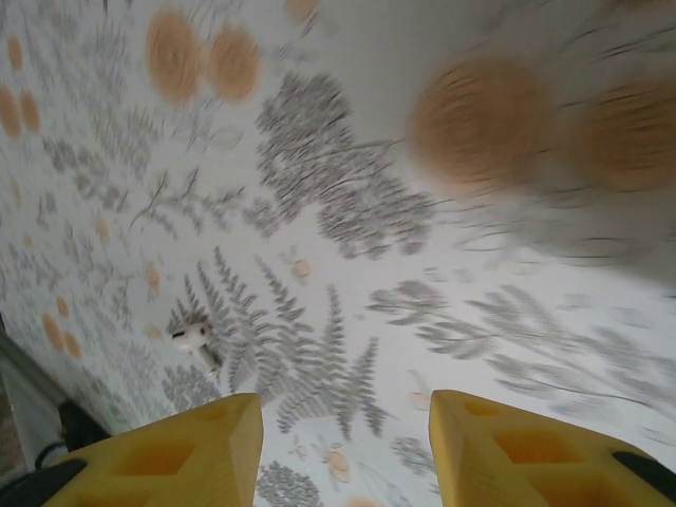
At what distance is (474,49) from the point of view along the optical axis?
118 millimetres

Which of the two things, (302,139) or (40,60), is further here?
(40,60)

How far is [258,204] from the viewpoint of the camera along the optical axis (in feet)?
0.61

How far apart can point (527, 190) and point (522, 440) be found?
2.94 inches

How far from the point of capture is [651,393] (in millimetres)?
116

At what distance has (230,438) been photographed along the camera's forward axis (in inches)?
2.78

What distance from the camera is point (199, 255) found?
0.729 feet

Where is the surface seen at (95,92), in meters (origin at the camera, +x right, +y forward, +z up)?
(-0.143, 0.237, 0.094)

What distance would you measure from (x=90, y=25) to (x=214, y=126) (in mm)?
109

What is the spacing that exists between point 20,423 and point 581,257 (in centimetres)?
73.1

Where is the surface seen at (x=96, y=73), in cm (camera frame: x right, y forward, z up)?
(-13.9, 23.1, 10.2)

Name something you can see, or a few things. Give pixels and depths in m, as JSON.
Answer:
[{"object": "loose earbud", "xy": [194, 338], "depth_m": 0.230}]

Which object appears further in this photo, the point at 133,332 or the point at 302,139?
the point at 133,332

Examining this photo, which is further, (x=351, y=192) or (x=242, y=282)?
(x=242, y=282)

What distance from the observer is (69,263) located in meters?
0.33

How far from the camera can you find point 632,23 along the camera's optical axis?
97mm

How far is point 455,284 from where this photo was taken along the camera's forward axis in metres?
0.14

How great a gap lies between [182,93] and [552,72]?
0.16m
